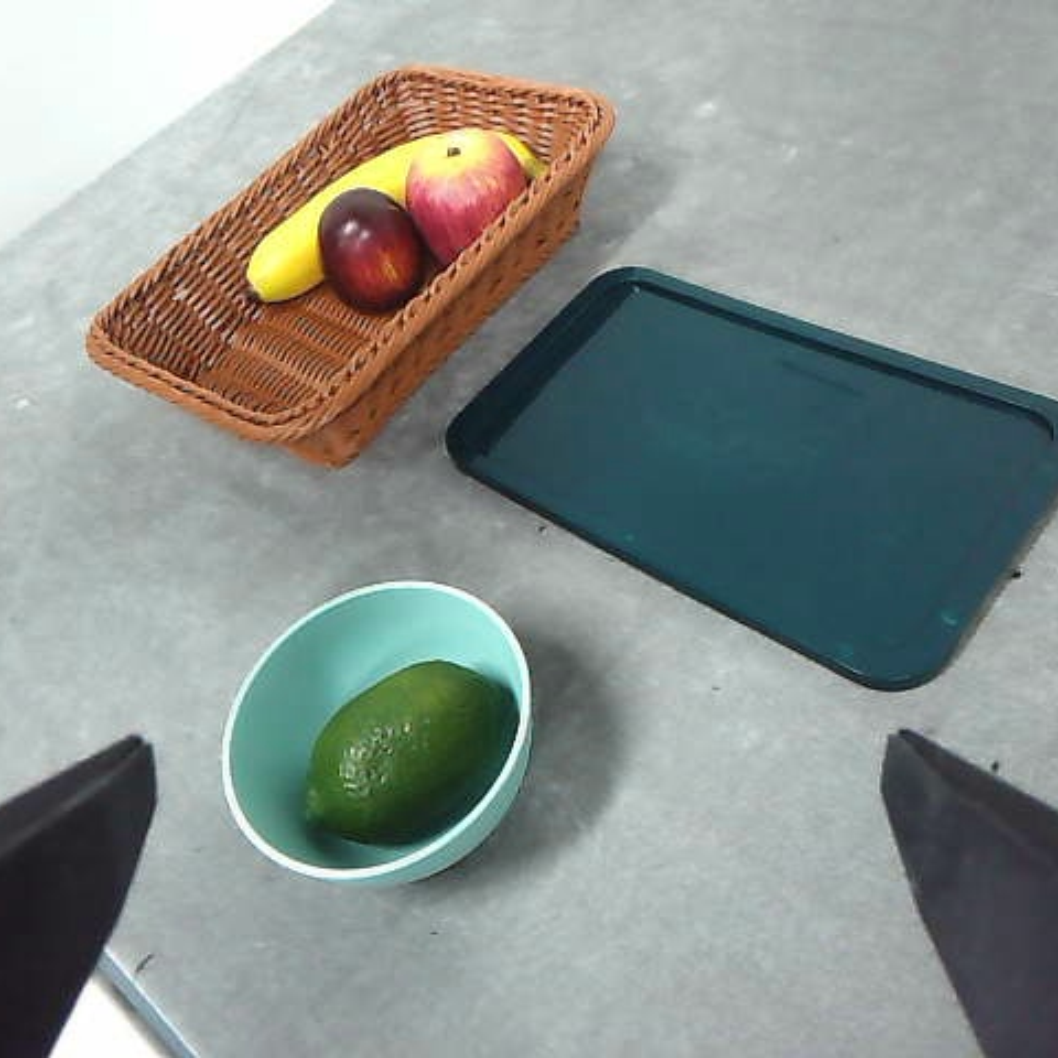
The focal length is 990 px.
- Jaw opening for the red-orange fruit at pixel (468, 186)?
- 0.07 meters
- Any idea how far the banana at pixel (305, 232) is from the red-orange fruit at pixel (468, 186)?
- 0.11 meters
